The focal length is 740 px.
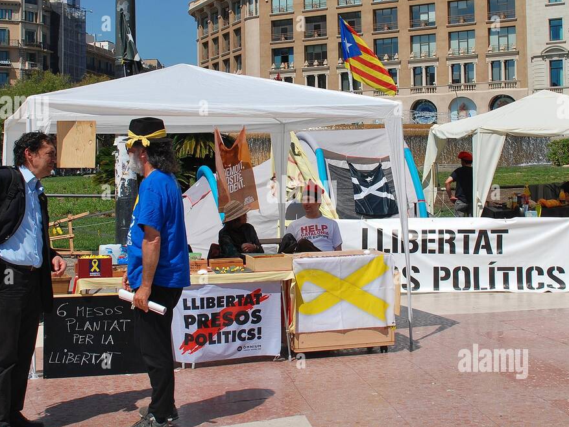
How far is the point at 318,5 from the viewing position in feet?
257

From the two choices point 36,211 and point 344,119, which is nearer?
point 36,211

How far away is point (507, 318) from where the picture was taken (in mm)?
8707

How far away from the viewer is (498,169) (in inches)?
1553

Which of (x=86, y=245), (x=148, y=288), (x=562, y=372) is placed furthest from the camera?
(x=86, y=245)

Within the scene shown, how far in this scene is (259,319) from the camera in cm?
692

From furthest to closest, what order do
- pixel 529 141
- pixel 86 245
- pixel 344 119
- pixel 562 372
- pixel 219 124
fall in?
1. pixel 529 141
2. pixel 86 245
3. pixel 219 124
4. pixel 344 119
5. pixel 562 372

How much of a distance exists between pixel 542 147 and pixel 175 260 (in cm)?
4945

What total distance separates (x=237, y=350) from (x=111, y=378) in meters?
1.14

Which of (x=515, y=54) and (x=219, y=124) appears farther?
(x=515, y=54)

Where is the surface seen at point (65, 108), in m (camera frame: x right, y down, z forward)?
(-1.91, -0.92, 6.54)

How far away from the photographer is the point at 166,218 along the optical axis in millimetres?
4753

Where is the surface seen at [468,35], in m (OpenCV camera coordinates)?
(17.80, -17.26, 71.84)

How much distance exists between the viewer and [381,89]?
13837mm

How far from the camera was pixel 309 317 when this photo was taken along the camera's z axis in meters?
6.96

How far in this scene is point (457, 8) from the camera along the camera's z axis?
2853 inches

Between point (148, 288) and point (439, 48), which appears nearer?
point (148, 288)

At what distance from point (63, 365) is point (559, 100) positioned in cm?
1001

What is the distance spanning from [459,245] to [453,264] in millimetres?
287

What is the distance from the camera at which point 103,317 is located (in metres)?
6.31

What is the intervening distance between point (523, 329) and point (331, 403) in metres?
3.36

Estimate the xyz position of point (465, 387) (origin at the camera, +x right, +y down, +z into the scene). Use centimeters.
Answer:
(145, 139, 590)

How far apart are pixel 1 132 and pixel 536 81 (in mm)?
52076
